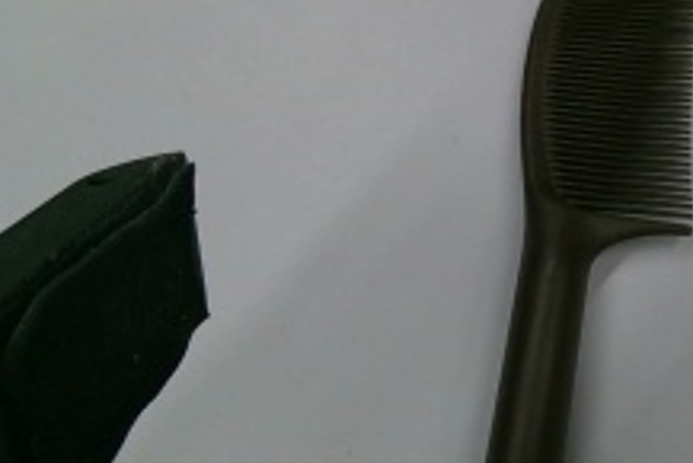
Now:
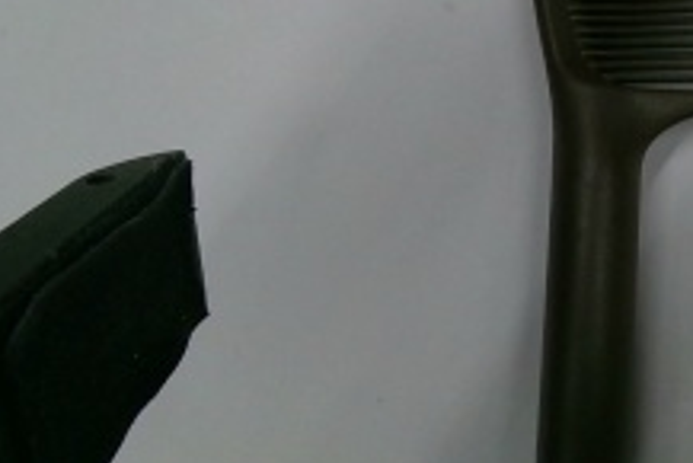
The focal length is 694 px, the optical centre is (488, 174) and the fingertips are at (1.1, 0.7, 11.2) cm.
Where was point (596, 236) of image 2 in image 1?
[549, 316]
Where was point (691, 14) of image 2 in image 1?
[637, 162]
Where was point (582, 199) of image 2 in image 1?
[541, 289]
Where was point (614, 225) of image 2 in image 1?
[565, 309]
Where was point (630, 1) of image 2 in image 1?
[593, 148]
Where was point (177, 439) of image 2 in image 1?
out of view
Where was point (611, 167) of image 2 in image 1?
[567, 266]
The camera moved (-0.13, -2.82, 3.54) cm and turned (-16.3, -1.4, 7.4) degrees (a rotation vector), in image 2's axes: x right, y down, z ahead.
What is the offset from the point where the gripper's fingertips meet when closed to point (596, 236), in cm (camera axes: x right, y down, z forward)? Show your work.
In image 1: (549, 316)
Lens distortion: small
Corrected for the turn = (549, 316) rotated by (16.3, 1.4, -7.4) degrees = (570, 107)
Disparity in y = 107 - 236 = -129 px
Pixels from centre = 107 - 174 = -67 px
Depth = (focal length × move down - pixels from centre × move ahead) / disparity = (694 × (-2.82) - (-67) × 3.54) / (-129) = (-1957.08 - (-237.18)) / (-129) = -1719.9 / (-129) = 13.3 cm
Right of the camera = (x - centre x) × depth / focal length = (596 - 488) × 13.3 / 694 = 2.1 cm
Down from the camera = (y - centre y) × depth / focal length = (236 - 174) × 13.3 / 694 = 1.2 cm
From the fingertips = (right, down, depth) - fingertips = (2.1, 1.2, 13.3) - (1.1, 0.7, 11.2) = (1.0, 0.5, 2.1) cm
Between the fingers? no
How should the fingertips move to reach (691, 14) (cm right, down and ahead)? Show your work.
In image 1: (637, 162)
Lens distortion: small
Corrected for the turn = (637, 162) rotated by (16.3, 1.4, -7.4) degrees = (647, -64)
Disparity in y = -64 - 14 = -78 px
Pixels from centre = -64 - 174 = -238 px
Depth = (focal length × move down - pixels from centre × move ahead) / disparity = (694 × (-2.82) - (-238) × 3.54) / (-78) = (-1957.08 - (-842.52)) / (-78) = -1114.56 / (-78) = 14.3 cm
Right of the camera = (x - centre x) × depth / focal length = (691 - 488) × 14.3 / 694 = 4.2 cm
Down from the camera = (y - centre y) × depth / focal length = (14 - 174) × 14.3 / 694 = -3.3 cm
From the fingertips = (right, down, depth) - fingertips = (4.2, -3.3, 14.3) - (1.1, 0.7, 11.2) = (3.1, -4.0, 3.1) cm
Between the fingers? no
